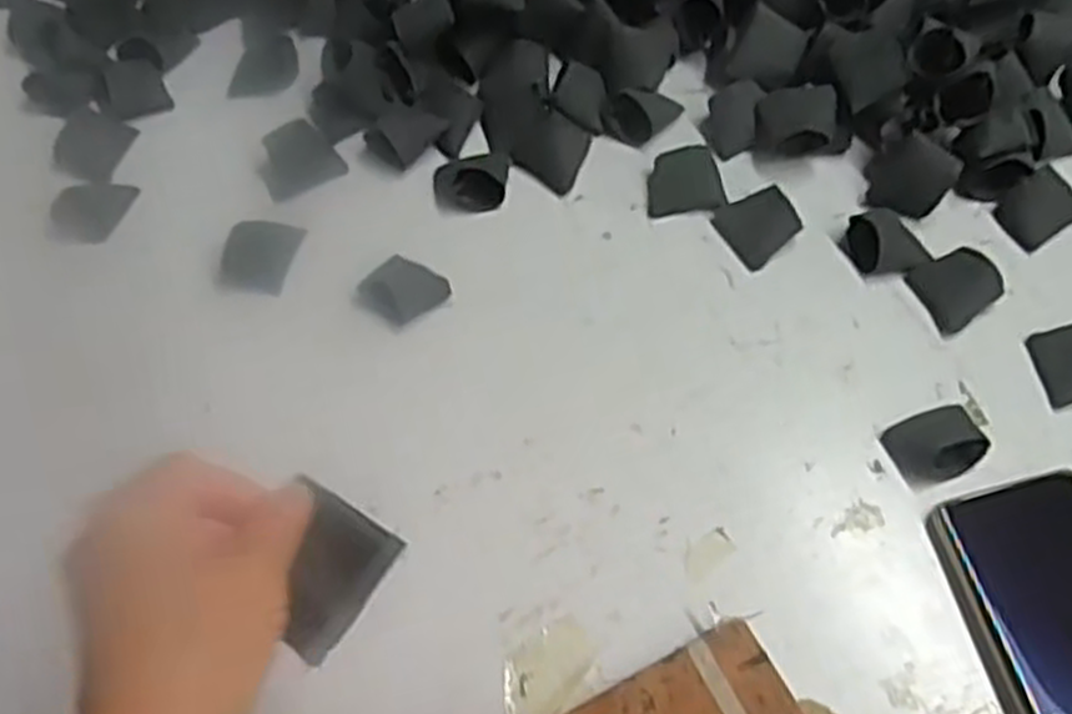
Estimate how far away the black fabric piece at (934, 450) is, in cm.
49.5
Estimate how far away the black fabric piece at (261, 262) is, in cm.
56.1
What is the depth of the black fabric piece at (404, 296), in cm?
55.0
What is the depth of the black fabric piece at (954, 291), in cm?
52.6
